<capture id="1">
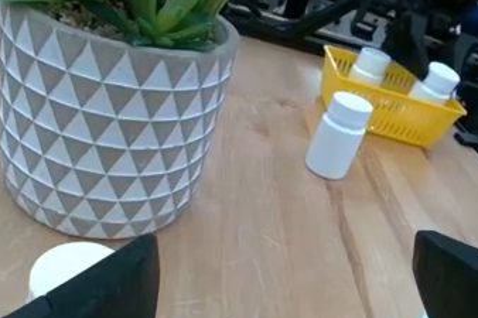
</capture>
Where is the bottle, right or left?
right
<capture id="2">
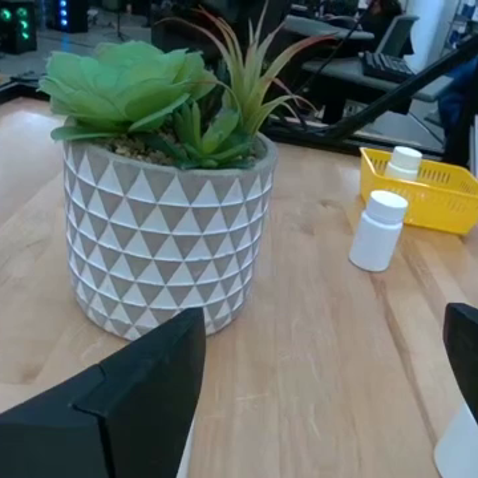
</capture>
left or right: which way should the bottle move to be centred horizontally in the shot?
left
